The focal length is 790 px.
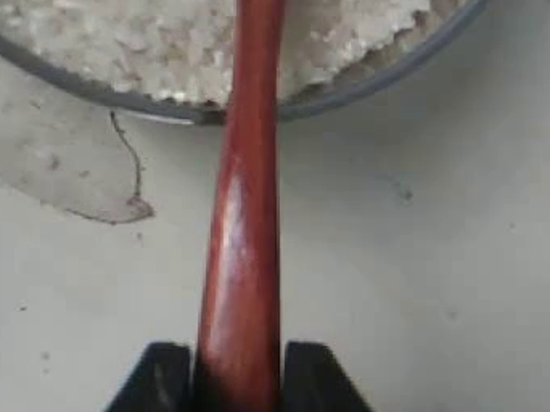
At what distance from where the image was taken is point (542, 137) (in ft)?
0.789

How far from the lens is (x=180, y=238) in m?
0.203

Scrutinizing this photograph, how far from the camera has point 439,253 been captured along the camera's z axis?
0.232 m

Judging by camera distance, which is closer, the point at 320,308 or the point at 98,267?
the point at 98,267

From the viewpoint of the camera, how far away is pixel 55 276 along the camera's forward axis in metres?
0.193

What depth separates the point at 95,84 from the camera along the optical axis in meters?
0.130

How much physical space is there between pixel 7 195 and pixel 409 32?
0.329ft

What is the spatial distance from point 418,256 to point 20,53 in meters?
0.139

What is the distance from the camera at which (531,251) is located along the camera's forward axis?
244 mm

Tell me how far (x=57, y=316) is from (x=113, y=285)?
0.015 meters

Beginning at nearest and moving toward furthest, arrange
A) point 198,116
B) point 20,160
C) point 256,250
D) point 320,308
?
point 256,250 → point 198,116 → point 20,160 → point 320,308

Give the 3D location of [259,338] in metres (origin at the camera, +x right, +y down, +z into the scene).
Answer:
(-0.002, 0.018, 0.108)

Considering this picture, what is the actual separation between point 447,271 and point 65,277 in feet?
0.359

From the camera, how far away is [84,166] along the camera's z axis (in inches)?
7.56

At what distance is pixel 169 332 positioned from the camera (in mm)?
205

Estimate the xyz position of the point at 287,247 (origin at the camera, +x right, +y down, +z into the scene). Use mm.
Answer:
(3, 11, 215)

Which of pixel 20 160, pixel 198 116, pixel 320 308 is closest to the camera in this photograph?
pixel 198 116

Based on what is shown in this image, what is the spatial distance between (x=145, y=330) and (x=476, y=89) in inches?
4.55

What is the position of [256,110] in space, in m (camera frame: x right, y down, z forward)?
(-0.003, -0.015, 0.121)

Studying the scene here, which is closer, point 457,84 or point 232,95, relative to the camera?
point 232,95

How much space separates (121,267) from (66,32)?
0.080 m

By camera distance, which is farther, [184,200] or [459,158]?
[459,158]

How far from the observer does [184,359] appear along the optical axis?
4.25 inches
